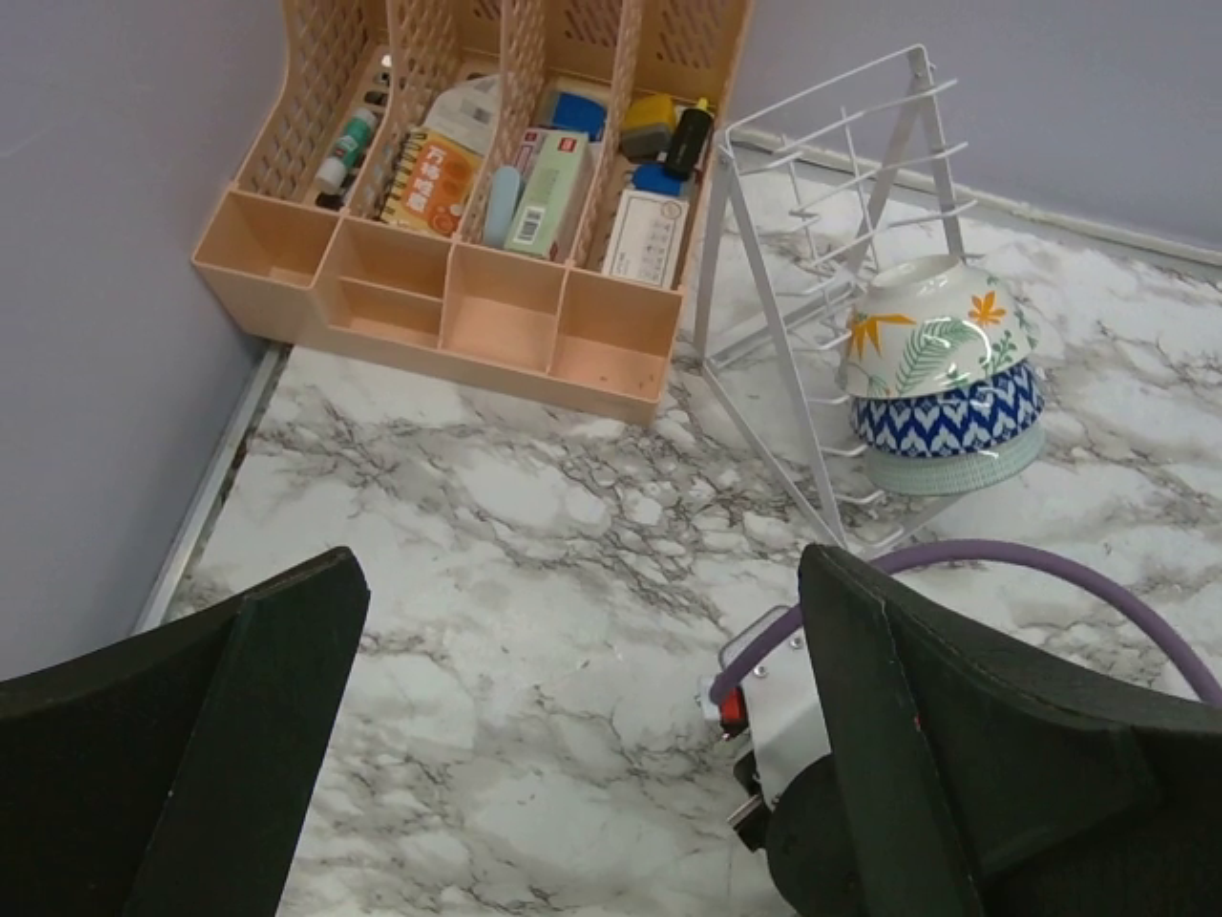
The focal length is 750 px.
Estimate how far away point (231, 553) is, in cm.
51.4
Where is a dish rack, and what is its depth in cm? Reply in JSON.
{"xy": [804, 319], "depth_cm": 61.4}
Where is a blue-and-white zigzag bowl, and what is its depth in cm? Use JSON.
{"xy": [974, 419], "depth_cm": 43.1}
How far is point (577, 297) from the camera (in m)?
0.540
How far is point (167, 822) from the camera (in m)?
0.086
